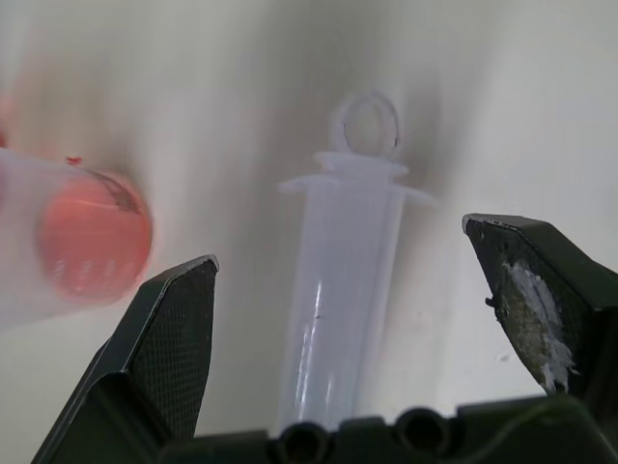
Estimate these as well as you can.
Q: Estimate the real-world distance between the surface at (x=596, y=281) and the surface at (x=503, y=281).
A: ~0.023 m
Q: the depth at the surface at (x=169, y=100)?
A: The depth is 0.181 m.
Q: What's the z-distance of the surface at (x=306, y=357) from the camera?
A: The depth is 0.148 m.
